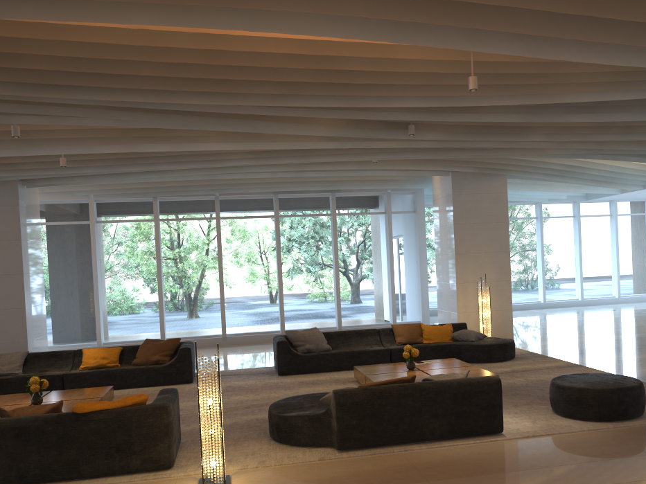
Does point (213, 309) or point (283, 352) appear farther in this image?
point (213, 309)

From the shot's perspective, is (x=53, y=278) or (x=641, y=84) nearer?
(x=641, y=84)

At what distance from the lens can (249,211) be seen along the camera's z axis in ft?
48.7

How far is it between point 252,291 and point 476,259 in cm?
535

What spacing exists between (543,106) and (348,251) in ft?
25.6

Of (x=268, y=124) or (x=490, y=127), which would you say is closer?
(x=268, y=124)

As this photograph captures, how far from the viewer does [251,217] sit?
48.4ft

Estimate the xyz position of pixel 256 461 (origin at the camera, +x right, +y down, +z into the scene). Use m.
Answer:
(-0.61, 1.99, 5.50)

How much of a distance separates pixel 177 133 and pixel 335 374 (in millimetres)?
4348

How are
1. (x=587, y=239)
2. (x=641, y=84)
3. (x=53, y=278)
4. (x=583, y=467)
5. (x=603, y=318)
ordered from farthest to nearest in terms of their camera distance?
(x=587, y=239)
(x=603, y=318)
(x=53, y=278)
(x=641, y=84)
(x=583, y=467)

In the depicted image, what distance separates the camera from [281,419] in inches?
234

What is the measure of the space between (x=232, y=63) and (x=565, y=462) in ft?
15.6

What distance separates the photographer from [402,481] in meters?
4.79

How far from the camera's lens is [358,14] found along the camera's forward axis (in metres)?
4.63

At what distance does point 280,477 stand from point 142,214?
10466mm

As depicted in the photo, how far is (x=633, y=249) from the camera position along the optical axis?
67.6ft

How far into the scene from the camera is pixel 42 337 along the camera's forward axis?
12.4m

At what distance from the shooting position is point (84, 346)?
14014 millimetres

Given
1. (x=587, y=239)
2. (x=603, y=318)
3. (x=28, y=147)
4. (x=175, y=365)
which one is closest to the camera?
(x=28, y=147)

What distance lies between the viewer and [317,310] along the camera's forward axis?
15.0 meters

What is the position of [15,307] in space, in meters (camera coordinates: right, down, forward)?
(-5.61, 1.20, 11.47)

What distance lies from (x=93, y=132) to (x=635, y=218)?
60.0 ft

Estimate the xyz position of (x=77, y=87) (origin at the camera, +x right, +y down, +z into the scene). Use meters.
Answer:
(-2.38, -1.50, 6.21)
